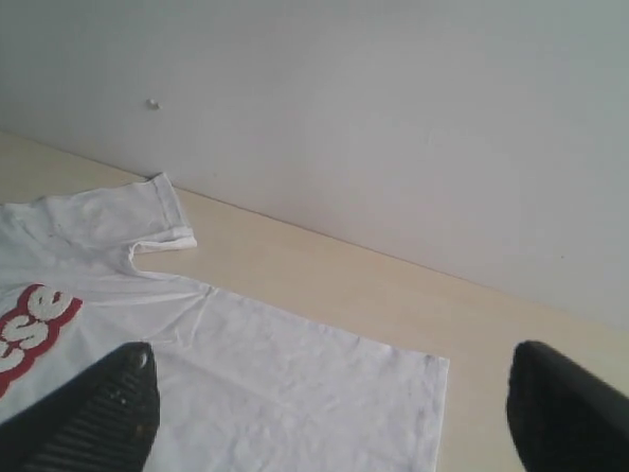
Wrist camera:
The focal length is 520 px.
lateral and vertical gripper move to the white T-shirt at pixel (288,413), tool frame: 4.0 centimetres to the left, 27.1 centimetres down.
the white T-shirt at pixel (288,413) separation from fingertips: 42.3 centimetres.
